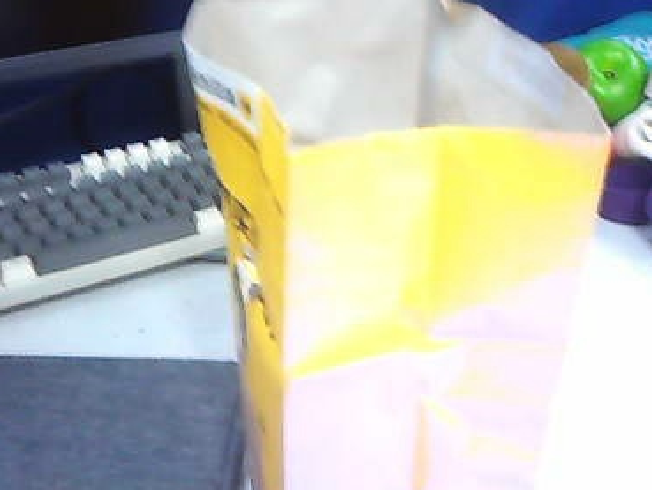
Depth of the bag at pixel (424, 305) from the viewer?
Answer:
251 mm
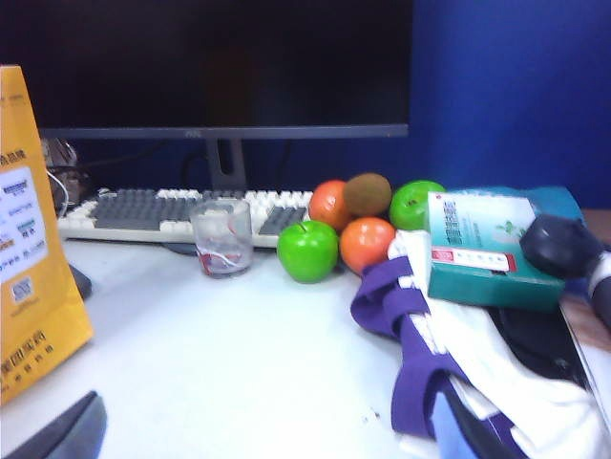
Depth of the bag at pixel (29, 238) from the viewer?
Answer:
383 mm
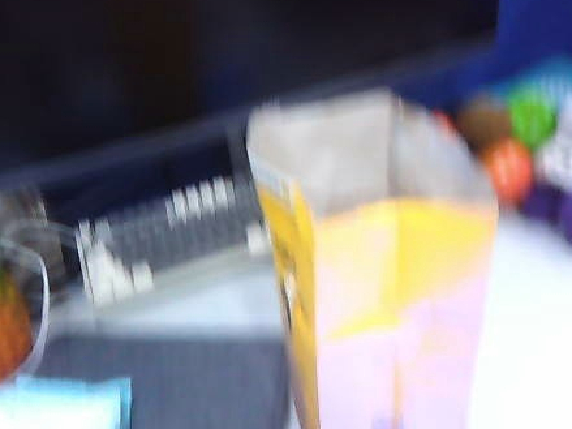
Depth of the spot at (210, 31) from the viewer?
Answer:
620 mm
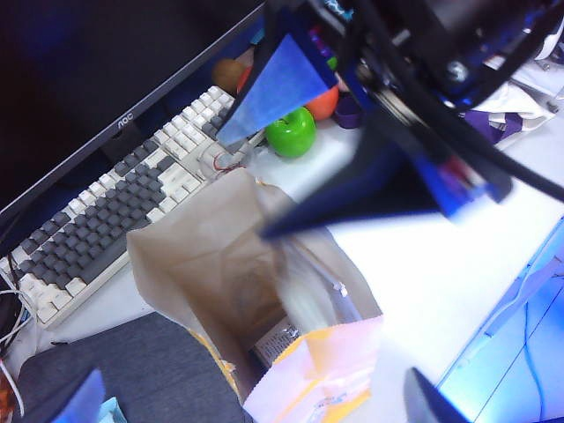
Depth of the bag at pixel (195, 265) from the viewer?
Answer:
342 mm
